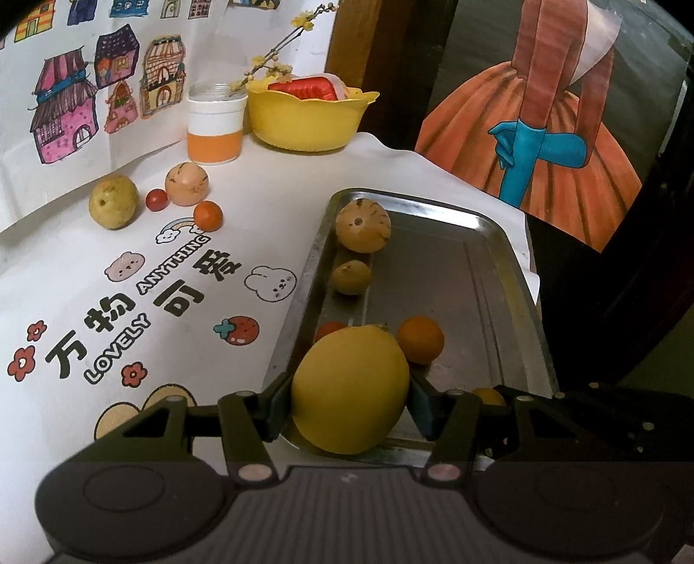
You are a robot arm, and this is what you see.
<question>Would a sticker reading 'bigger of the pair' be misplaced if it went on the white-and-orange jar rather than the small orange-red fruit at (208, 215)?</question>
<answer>no</answer>
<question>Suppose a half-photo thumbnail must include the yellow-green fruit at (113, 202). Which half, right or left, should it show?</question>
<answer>left</answer>
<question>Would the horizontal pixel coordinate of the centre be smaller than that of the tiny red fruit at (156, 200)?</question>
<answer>no</answer>
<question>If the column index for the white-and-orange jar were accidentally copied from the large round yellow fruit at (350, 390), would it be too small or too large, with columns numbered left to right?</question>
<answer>too large</answer>
